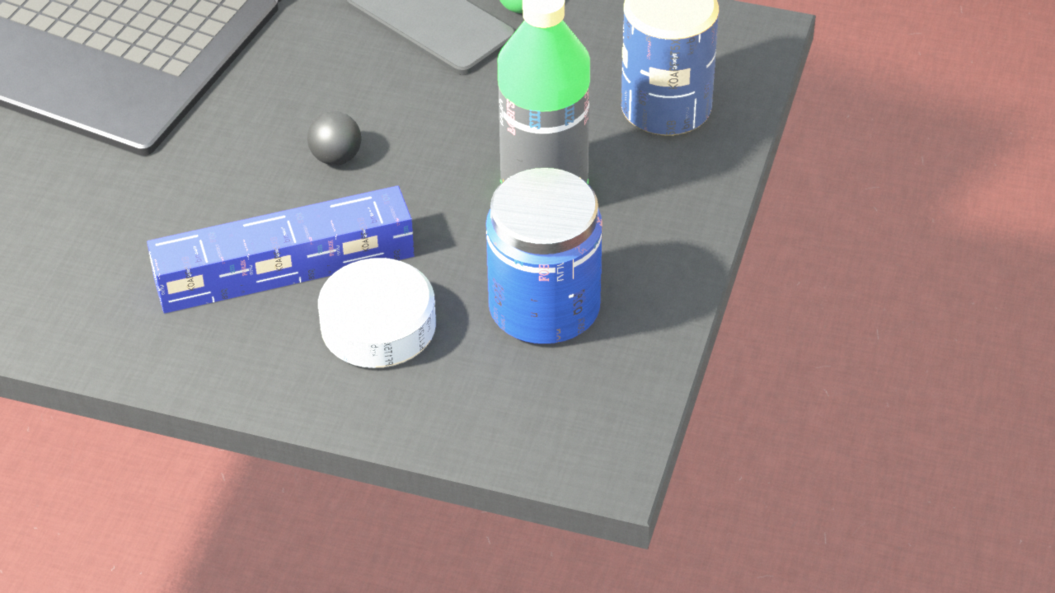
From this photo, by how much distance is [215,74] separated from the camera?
1.81 meters

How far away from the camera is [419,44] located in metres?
1.84

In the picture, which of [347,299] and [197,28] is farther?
[197,28]

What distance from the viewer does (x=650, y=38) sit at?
5.559ft

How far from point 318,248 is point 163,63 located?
0.28m

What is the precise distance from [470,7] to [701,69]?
24.6cm

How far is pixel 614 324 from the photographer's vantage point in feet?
5.35

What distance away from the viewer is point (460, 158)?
1753 millimetres

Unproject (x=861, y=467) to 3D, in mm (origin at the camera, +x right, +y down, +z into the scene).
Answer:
(418, 214, 2737)

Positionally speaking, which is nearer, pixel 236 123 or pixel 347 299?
pixel 347 299

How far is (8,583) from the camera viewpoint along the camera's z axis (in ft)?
8.62

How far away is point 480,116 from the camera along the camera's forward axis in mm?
1787

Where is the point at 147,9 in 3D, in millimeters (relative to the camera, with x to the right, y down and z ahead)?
(-324, -244, 1863)

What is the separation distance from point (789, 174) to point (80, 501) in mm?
1089

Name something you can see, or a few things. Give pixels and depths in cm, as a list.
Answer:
- box (279,249): 162.9 cm
- bottle (544,95): 161.0 cm

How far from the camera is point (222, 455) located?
276.0 centimetres

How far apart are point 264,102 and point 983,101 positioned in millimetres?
1657

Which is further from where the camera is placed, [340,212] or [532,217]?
[340,212]
